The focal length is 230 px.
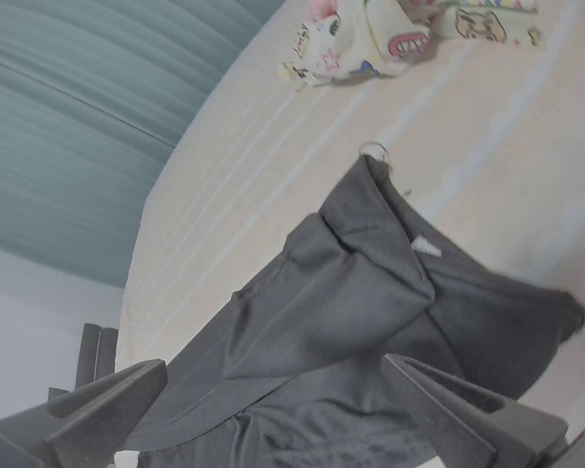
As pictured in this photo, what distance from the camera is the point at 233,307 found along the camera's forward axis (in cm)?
21.8

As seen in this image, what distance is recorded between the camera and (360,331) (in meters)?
0.125

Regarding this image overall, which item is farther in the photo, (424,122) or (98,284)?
(98,284)

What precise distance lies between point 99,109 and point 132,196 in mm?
673

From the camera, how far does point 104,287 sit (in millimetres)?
1892

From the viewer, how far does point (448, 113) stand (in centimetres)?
16.0

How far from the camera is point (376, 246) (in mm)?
139

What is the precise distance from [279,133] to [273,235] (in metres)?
0.174

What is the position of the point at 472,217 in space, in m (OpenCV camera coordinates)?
(0.111, -0.011, 0.126)

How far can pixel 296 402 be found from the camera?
142 mm

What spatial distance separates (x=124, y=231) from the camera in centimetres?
167.6

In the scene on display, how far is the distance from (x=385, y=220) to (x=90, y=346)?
95.31 inches

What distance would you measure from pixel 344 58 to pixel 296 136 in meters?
0.114

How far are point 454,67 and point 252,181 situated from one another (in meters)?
0.281

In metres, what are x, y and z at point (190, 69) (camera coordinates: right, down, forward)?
(-0.596, -1.016, 1.176)

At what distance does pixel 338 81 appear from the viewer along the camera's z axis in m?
0.282

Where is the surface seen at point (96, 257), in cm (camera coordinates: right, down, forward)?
(-178.1, 19.8, 169.5)

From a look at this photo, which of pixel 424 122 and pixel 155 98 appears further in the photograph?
pixel 155 98

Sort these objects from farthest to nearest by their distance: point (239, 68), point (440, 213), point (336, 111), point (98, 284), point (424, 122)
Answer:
1. point (98, 284)
2. point (239, 68)
3. point (336, 111)
4. point (424, 122)
5. point (440, 213)

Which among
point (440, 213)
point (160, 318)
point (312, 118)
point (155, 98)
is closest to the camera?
point (440, 213)

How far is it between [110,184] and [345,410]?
192.7cm

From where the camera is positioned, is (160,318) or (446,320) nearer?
(446,320)

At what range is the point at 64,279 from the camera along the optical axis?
5.213 feet
